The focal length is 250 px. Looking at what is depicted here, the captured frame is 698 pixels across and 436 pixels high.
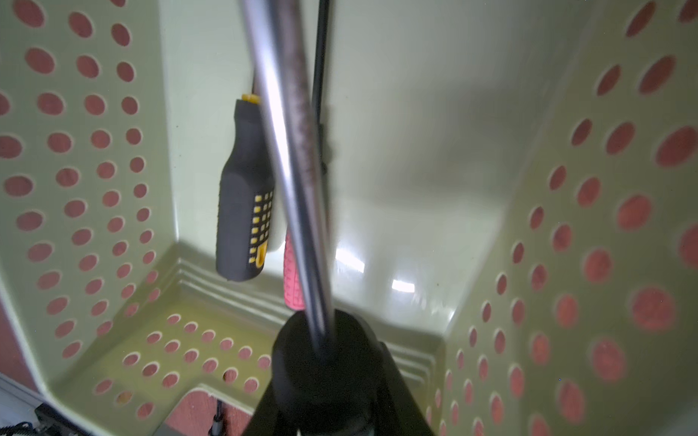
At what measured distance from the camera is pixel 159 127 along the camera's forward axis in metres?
0.141

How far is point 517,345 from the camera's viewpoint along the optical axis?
9.6cm

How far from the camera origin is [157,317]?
175 mm

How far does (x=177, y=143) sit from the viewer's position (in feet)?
0.483

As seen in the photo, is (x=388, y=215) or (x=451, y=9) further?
(x=388, y=215)

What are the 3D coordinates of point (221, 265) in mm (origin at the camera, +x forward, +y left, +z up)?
(139, 72, -25)

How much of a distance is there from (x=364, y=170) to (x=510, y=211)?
7.0 cm

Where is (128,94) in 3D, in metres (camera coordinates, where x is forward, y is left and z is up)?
(0.121, 0.110, 0.058)

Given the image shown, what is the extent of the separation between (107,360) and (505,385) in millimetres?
209

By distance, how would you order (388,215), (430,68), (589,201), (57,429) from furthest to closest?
(57,429) > (388,215) > (430,68) > (589,201)

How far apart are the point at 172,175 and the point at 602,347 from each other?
0.205 meters

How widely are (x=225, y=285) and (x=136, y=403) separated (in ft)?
0.237

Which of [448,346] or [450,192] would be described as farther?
[448,346]

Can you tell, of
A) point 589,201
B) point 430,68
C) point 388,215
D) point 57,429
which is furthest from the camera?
point 57,429

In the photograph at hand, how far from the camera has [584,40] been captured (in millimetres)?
94

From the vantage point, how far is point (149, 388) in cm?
14.2

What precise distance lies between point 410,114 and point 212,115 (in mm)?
105

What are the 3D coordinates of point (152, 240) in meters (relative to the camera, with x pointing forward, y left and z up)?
(0.159, 0.127, -0.014)

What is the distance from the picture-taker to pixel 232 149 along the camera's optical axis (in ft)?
0.420

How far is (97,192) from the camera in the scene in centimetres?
12.1

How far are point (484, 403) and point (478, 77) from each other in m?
0.124

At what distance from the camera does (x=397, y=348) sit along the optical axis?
164 millimetres
